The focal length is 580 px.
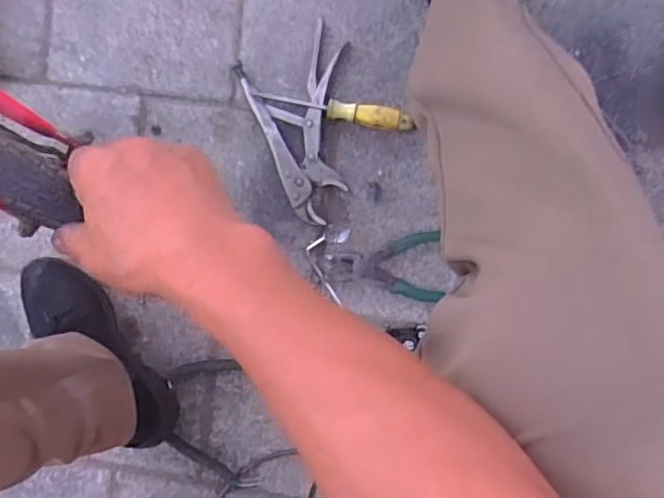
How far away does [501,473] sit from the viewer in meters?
0.247

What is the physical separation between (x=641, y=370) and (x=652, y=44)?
51.1 cm

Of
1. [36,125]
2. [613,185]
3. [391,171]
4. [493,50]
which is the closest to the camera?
[613,185]

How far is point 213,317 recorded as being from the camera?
12.04 inches

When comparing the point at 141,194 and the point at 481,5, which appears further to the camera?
the point at 481,5

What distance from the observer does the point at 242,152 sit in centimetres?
73.2

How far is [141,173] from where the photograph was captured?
33.9cm

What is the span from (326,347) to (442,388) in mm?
59

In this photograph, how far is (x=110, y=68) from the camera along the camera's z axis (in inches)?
29.34

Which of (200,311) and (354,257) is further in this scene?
(354,257)

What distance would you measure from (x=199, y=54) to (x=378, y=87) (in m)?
0.226

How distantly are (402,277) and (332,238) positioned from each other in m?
0.100

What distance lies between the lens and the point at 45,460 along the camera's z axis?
585 mm

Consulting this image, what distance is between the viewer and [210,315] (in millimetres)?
307

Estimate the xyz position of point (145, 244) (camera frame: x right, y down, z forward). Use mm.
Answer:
(-103, -3, 322)

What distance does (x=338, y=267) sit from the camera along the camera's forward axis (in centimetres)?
72.8

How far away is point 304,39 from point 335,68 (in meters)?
0.050

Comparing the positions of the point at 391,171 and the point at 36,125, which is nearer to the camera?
the point at 36,125

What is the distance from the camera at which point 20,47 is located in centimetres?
75.4

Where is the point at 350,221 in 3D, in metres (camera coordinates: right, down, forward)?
(0.023, -0.034, 0.724)

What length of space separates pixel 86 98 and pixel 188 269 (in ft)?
1.770

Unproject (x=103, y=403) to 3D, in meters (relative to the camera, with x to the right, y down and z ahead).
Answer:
(-0.254, 0.172, 0.651)

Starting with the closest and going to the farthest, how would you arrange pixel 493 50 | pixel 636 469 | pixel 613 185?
pixel 636 469
pixel 613 185
pixel 493 50
